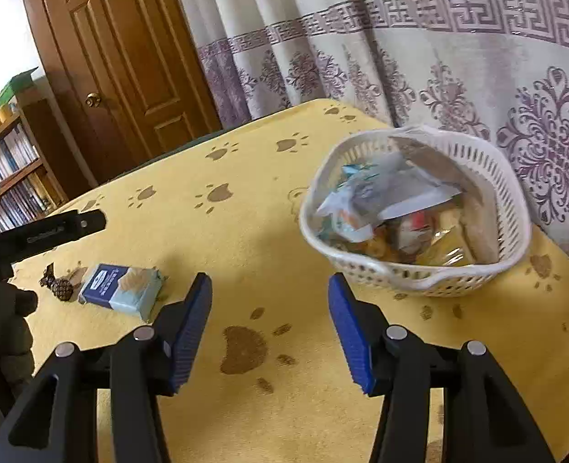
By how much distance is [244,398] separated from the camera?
17.4 centimetres

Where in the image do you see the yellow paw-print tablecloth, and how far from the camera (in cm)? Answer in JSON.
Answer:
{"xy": [271, 230], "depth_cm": 30.1}

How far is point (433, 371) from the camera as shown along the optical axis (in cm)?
6.8

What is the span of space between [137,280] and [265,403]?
186 millimetres

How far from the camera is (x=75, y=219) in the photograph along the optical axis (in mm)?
151

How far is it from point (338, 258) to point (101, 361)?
5.15 inches

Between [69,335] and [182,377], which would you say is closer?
[182,377]

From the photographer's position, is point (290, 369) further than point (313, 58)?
No

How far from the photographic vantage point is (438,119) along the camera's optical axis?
0.30 m

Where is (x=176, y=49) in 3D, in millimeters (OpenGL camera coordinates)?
(-485, 816, -1003)

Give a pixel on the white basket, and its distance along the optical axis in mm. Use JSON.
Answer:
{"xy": [494, 171], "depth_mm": 193}

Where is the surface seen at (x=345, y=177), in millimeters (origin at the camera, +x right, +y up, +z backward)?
(54, 47, -243)

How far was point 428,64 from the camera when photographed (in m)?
0.26

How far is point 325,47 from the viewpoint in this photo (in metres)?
0.47

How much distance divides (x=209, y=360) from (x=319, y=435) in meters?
0.10

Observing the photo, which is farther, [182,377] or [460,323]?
[460,323]

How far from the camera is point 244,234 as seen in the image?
0.31 metres

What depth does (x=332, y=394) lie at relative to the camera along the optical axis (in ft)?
0.54

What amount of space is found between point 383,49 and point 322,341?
1.249ft
